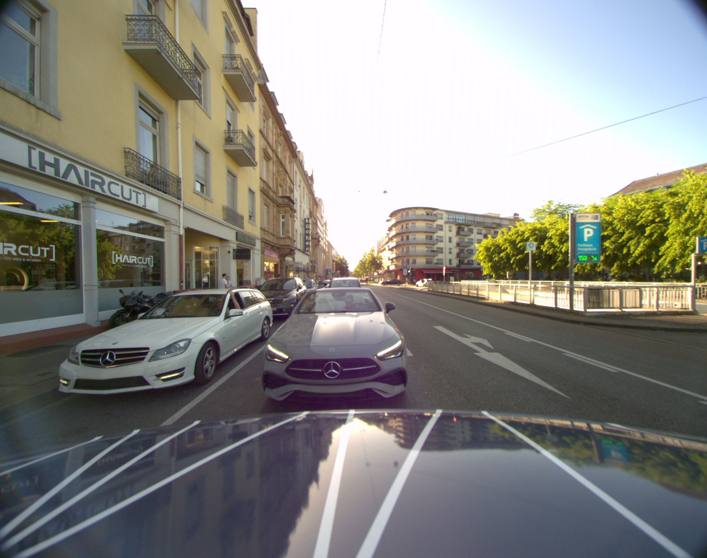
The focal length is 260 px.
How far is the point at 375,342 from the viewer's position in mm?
3253

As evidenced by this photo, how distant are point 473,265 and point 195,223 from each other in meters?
69.2

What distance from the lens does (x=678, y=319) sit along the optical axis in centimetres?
909

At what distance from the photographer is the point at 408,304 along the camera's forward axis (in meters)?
15.5

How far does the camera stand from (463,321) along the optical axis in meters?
9.61

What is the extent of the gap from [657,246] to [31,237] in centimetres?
3222

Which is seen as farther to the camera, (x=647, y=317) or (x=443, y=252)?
(x=443, y=252)

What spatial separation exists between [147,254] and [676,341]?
16159 mm

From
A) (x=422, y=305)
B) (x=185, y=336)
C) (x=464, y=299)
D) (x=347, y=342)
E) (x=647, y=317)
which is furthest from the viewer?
(x=464, y=299)

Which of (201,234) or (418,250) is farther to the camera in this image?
(418,250)

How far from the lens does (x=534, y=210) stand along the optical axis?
1712 inches

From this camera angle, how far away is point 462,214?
218 ft

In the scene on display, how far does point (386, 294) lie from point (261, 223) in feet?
42.1

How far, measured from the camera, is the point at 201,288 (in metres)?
13.4

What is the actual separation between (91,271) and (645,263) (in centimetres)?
2920

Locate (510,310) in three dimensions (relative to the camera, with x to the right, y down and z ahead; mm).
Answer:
(7566, 1520, 12455)

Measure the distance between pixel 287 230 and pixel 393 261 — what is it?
51.7 m

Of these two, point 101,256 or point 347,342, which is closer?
point 347,342

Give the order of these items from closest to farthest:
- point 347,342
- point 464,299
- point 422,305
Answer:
point 347,342, point 422,305, point 464,299

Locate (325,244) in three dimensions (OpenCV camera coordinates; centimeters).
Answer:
(-768, -971, 7186)

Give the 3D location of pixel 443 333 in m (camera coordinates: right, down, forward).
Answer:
(2.63, 1.59, 7.54)

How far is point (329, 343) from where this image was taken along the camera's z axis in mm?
3190

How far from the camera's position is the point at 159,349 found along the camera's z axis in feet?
11.6
